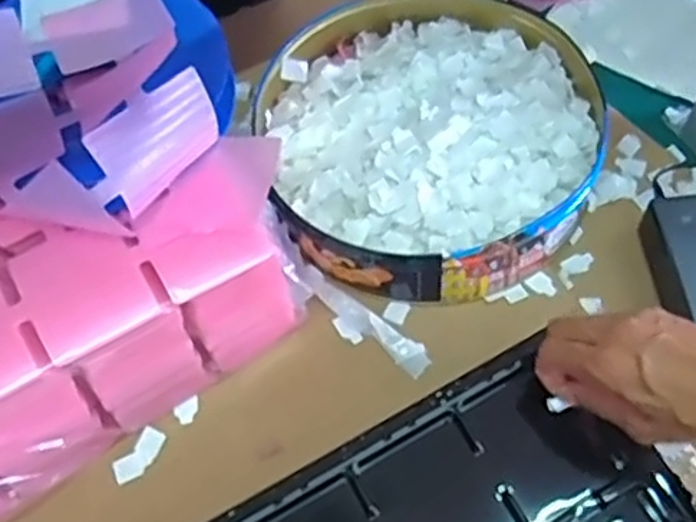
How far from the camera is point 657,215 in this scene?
0.657 meters

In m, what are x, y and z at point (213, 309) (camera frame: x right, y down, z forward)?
(-0.096, 0.033, 0.607)

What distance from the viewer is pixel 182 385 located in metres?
0.649

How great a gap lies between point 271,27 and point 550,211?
40.4 centimetres

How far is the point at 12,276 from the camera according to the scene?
1.861ft

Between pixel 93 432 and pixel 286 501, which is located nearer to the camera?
pixel 286 501

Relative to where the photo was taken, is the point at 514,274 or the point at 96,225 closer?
the point at 96,225

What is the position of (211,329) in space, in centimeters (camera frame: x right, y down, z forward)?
(-9.9, 4.9, 62.0)

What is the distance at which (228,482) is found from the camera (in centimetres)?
65.7

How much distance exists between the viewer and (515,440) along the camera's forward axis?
630 mm

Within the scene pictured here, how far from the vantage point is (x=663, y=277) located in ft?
2.163

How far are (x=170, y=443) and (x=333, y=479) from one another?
0.155 m

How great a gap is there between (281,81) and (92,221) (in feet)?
0.806

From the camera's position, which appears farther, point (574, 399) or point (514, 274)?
point (514, 274)

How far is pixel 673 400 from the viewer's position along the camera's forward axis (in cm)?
47.6

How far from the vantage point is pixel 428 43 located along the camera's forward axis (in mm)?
767

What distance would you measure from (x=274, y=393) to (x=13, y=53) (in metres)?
0.327

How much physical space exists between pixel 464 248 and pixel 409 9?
0.881 feet

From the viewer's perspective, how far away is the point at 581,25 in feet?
2.763

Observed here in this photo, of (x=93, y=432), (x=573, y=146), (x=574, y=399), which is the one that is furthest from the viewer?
(x=573, y=146)

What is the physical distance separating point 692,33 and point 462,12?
252 millimetres

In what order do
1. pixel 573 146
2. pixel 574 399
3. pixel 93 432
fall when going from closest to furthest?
pixel 574 399
pixel 93 432
pixel 573 146

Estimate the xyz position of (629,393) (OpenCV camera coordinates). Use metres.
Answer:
(0.170, 0.079, 0.488)
